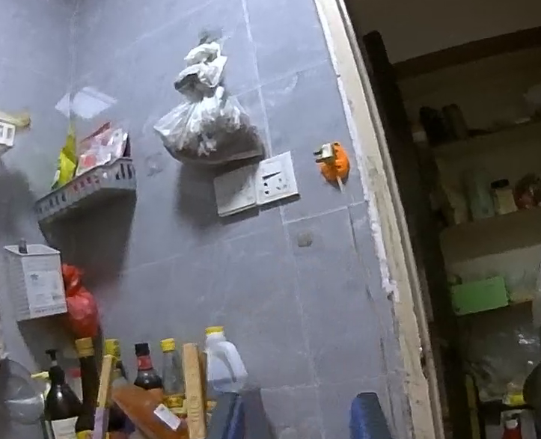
Depth reading at the spot at pixel (344, 354)? I need it in inches. Reply in plain English.

That's 30.6 inches.

Camera-wise, the spot at pixel (529, 158) or the spot at pixel (97, 142), which is closer? Reply in plain English.

Closer: the spot at pixel (97, 142)

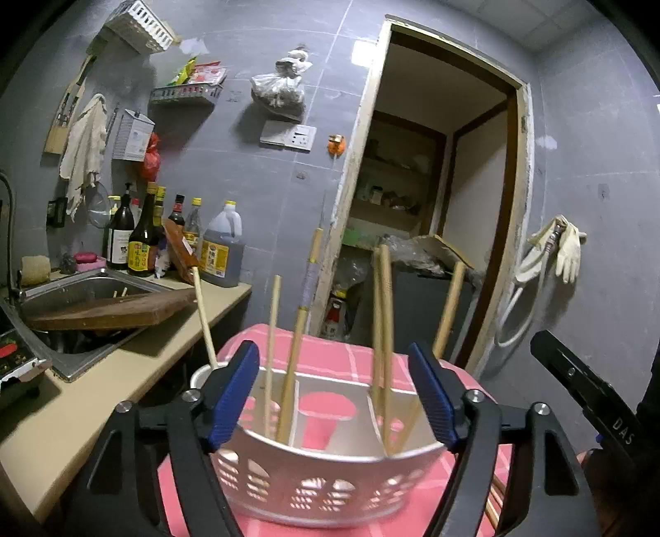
Depth reading at the spot at pixel (253, 229)? I need it in inches. Reply in plain English.

That's 30.7 inches.

Camera-wise, the spot at pixel (441, 473) or the spot at pixel (266, 479), which is closer? Reply in plain English.

Closer: the spot at pixel (266, 479)

